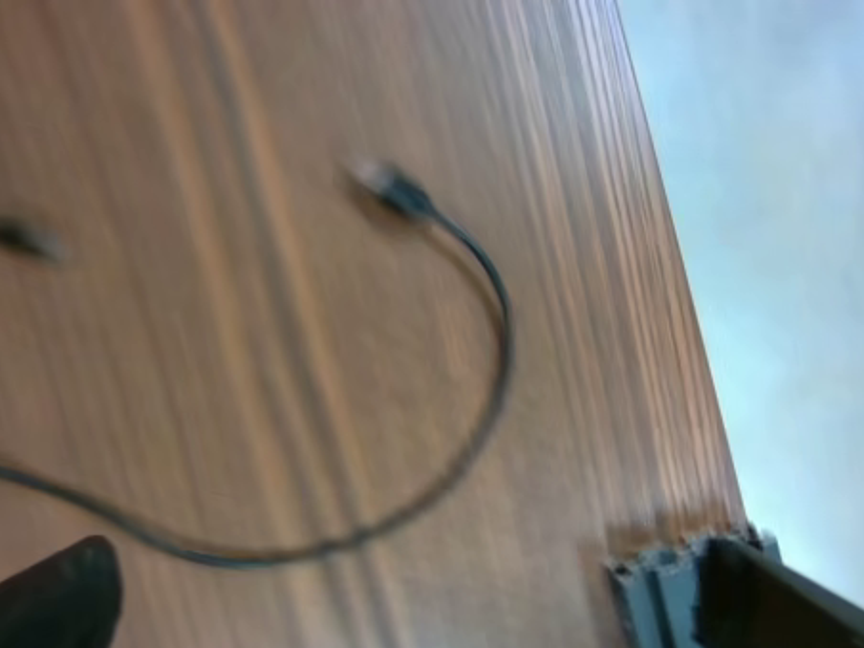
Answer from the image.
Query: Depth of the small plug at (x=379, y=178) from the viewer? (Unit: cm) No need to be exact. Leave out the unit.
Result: 23
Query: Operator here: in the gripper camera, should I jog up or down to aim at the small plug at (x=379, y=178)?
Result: up
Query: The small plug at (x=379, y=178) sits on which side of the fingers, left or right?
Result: left
